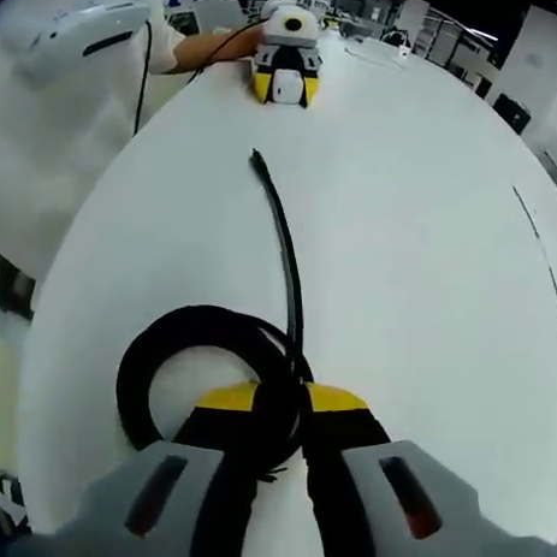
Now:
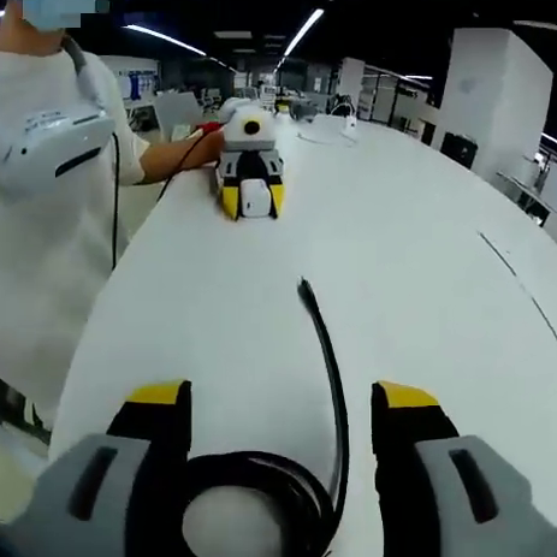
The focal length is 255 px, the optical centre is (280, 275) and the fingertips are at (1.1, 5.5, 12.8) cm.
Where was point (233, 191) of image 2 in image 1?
[266, 78]
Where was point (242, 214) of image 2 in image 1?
[271, 99]
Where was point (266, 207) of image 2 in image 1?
[297, 95]
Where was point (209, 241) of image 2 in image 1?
[234, 120]
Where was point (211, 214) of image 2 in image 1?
[240, 97]
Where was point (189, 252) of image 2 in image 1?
[212, 124]
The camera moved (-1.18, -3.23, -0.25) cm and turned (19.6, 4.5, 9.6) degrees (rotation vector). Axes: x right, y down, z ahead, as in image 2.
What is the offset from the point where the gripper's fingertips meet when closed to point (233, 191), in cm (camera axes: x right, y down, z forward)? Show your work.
Same point in image 1: (266, 78)
Lens distortion: too large to triangulate
Depth by eye ≈ 31.3 cm
Right of the camera ≈ -6.0 cm
Down from the camera ≈ -10.9 cm
From the fingertips = (right, down, depth) - fingertips = (-6.0, -10.9, 31.3) - (1.1, 5.5, 12.8) = (-7.1, -16.4, 18.5) cm
Between the fingers? no
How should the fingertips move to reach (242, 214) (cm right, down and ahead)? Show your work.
Same point in image 1: (271, 99)
Lens distortion: too large to triangulate
Depth by eye ≈ 32.0 cm
Right of the camera ≈ -4.9 cm
Down from the camera ≈ -7.9 cm
From the fingertips = (right, down, depth) - fingertips = (-4.9, -7.9, 32.0) - (1.1, 5.5, 12.8) = (-6.0, -13.4, 19.2) cm
Between the fingers? no
